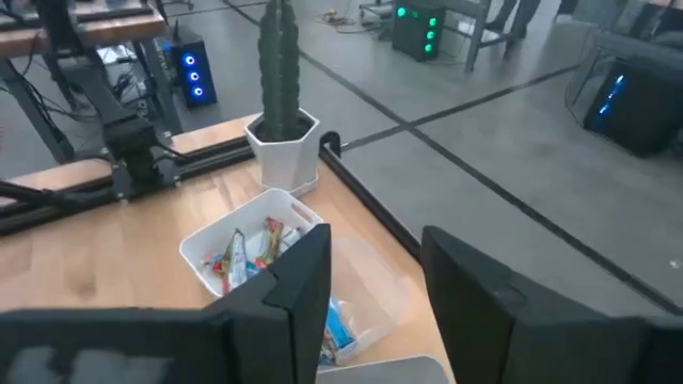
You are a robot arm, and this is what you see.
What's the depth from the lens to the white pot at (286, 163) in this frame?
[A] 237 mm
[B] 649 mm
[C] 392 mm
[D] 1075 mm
B
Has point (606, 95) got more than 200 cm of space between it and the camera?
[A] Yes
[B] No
A
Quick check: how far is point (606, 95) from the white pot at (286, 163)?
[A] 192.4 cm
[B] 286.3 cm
B
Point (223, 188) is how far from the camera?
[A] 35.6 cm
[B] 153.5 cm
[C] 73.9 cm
C
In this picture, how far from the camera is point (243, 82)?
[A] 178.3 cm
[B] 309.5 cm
B
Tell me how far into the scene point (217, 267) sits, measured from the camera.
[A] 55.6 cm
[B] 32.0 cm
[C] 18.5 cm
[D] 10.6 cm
A
